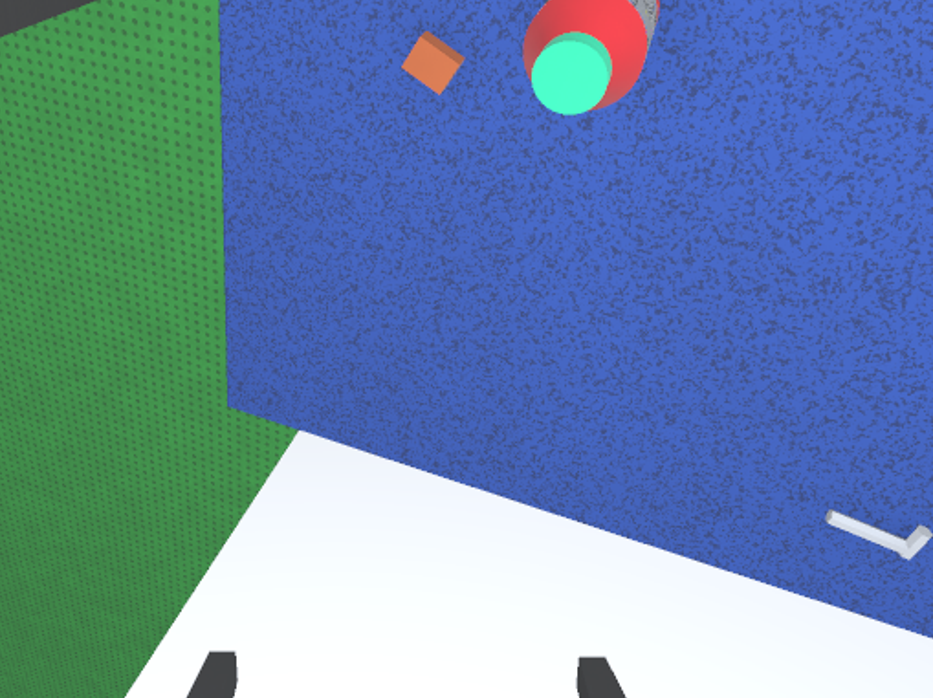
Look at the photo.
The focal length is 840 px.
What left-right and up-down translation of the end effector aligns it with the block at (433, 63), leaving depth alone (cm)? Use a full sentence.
To aim the arm at the block at (433, 63), jog it 1.5 cm to the right and 3.4 cm up.
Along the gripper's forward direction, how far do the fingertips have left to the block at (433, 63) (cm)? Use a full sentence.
The block at (433, 63) lies ahead of the gripper tips, along the gripper axis, by 38.3 cm.
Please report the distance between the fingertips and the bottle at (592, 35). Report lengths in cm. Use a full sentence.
The separation between the fingertips and the bottle at (592, 35) measures 28.1 cm.
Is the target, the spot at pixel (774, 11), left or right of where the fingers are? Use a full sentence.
To reach the spot at pixel (774, 11), the hand has to go right.
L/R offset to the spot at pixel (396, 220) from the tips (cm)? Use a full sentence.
The TCP must translate sideways to align with the spot at pixel (396, 220), by 0.5 cm to the left.
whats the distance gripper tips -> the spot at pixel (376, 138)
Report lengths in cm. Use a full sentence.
Measured at the fingertips, my distance to the spot at pixel (376, 138) is 41.7 cm.
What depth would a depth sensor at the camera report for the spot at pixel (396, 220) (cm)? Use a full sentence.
The spot at pixel (396, 220) sits 53.1 cm from the camera.
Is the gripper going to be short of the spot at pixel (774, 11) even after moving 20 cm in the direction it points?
yes
